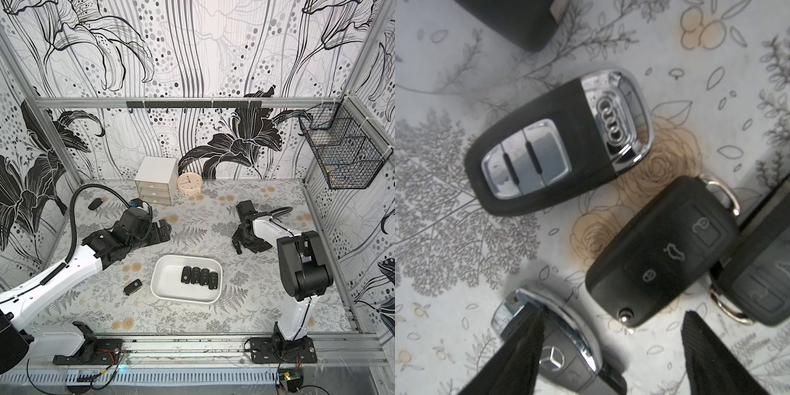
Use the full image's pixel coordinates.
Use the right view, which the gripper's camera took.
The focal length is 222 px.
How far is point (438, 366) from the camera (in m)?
0.136
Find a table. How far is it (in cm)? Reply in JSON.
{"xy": [402, 273], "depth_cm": 12.6}
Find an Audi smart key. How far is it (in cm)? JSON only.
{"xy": [560, 143], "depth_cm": 8.5}
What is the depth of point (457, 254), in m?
0.118
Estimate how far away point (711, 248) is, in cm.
8.5
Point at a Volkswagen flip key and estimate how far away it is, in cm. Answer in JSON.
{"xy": [662, 252], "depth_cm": 8.6}
